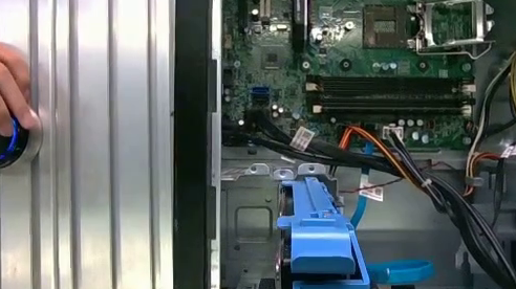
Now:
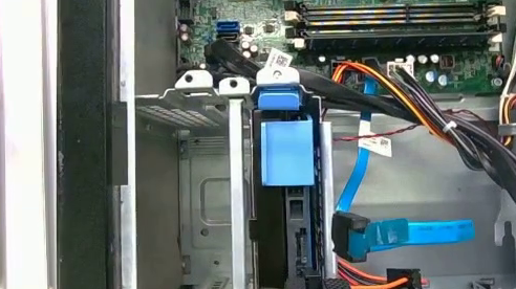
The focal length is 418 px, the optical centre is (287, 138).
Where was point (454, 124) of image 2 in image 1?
[430, 180]
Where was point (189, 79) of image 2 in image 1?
[253, 169]
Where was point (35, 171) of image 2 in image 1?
[103, 195]
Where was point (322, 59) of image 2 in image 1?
[333, 120]
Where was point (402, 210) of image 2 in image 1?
[390, 235]
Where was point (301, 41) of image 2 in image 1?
[318, 108]
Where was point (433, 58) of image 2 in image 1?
[419, 122]
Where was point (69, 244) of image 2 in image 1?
[181, 277]
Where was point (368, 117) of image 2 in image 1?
[367, 172]
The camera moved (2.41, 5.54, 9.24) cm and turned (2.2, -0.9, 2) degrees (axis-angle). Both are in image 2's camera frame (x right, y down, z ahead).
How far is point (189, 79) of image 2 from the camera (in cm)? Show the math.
Match in image 1: (253, 169)
Lens distortion: small
Corrected for the turn = (253, 169) rotated by (-2.2, 0.9, -2) degrees = (261, 186)
Disparity in y = 186 - 79 = 107 px
Pixels from centre = 186 - 138 = 48 px
Depth = (focal length × move down - pixels from centre × move ahead) / disparity = (418 × 5.54 - 48 × 9.24) / 107 = (2315.72 - 443.52) / 107 = 1872.2 / 107 = 17.5 cm
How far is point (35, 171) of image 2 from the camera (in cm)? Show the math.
Match in image 1: (103, 195)
Lens distortion: small
Corrected for the turn = (103, 195) rotated by (-2.2, 0.9, -2) degrees = (112, 217)
Disparity in x = 112 - 35 = 77 px
Pixels from centre = 112 - 287 = -175 px
Depth = (focal length × move right - pixels from centre × move ahead) / disparity = (418 × 2.41 - (-175) × 9.24) / 77 = (1007.38 - (-1617)) / 77 = 2624.38 / 77 = 34.1 cm
